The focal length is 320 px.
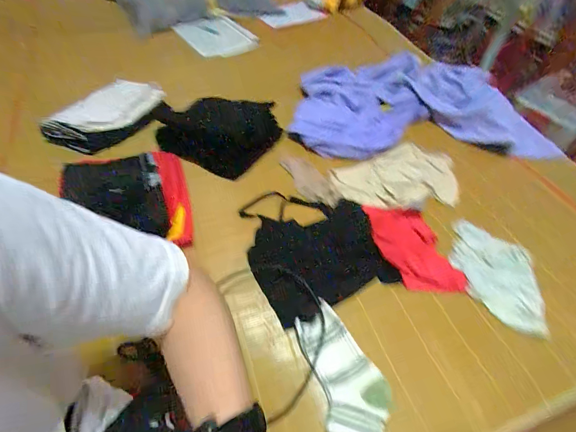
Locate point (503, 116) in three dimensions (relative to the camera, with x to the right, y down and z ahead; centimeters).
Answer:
(56.6, -26.0, 83.6)

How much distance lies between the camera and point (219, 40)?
136.8 centimetres

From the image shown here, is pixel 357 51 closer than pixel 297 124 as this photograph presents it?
No

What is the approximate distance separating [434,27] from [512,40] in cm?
37.8

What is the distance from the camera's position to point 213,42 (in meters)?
1.385

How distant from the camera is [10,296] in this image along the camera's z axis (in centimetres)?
18.7

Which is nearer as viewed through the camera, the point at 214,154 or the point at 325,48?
the point at 214,154

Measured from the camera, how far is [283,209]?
671mm

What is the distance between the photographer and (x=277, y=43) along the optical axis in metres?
1.474

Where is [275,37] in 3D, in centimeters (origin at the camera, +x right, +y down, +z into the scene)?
(-5.4, -79.0, 143.0)

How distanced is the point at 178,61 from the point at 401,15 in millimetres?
1128

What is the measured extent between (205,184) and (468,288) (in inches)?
21.88

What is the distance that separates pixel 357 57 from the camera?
163.4cm

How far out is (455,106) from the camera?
0.903m

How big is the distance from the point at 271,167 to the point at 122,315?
0.552 metres

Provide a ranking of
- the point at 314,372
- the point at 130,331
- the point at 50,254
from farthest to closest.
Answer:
the point at 314,372, the point at 130,331, the point at 50,254

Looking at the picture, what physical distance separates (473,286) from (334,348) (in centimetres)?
27.8

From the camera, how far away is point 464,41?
1.649 m

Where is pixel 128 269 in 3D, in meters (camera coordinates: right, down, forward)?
(-0.127, 0.043, 0.258)

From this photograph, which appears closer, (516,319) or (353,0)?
(516,319)

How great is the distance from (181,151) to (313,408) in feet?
2.231

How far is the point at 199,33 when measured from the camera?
1.360m

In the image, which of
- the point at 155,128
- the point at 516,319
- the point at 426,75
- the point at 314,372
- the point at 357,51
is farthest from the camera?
the point at 357,51
